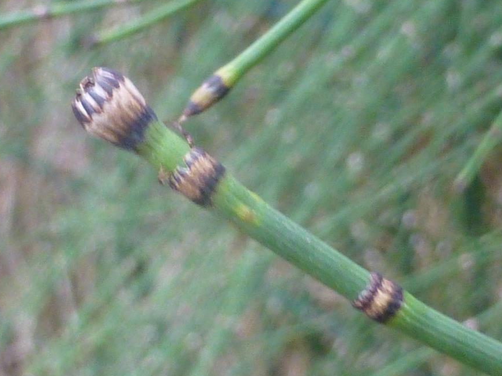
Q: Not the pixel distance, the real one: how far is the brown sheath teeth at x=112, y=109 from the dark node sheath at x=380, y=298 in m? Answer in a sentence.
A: That's roughly 0.050 meters.
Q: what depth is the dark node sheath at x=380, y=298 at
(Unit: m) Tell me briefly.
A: Estimated at 0.170 meters.
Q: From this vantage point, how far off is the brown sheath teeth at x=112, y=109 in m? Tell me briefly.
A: Estimated at 0.157 meters.
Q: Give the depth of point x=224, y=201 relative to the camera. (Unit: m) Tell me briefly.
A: Roughly 0.161 meters.
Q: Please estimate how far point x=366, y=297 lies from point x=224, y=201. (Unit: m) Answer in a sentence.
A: The distance is about 0.028 meters.
